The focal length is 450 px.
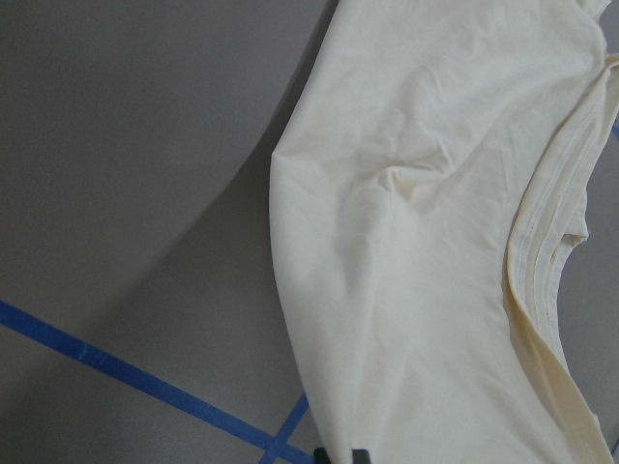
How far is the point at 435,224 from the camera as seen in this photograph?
0.328 meters

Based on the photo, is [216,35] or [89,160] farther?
[216,35]

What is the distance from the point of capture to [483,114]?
33.5 centimetres

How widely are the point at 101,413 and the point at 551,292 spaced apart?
1.222 feet

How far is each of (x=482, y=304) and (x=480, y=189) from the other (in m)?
0.091

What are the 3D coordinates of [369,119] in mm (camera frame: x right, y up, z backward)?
(38, 74, -287)

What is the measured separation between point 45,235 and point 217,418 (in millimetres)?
143

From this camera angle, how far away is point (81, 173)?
229mm

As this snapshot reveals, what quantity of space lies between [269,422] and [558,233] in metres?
0.295

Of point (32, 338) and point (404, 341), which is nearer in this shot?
point (32, 338)

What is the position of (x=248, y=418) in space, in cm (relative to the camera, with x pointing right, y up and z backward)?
(-3.9, -11.7, -28.6)

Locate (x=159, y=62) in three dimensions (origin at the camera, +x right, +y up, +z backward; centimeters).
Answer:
(-8.1, 9.2, -24.0)

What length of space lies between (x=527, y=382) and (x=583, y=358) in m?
0.116

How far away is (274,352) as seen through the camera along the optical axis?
0.288 metres

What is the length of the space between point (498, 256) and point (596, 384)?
0.732 ft

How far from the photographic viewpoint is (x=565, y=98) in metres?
0.388

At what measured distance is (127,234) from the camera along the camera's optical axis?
0.242m

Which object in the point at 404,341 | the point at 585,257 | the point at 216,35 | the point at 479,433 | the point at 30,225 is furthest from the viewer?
the point at 585,257

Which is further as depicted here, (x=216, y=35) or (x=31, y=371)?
(x=216, y=35)

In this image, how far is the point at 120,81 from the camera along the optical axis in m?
0.233

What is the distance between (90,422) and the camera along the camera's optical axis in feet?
0.794

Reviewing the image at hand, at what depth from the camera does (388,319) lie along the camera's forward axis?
0.302 m

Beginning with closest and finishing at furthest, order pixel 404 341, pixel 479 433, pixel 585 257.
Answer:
pixel 404 341 < pixel 479 433 < pixel 585 257
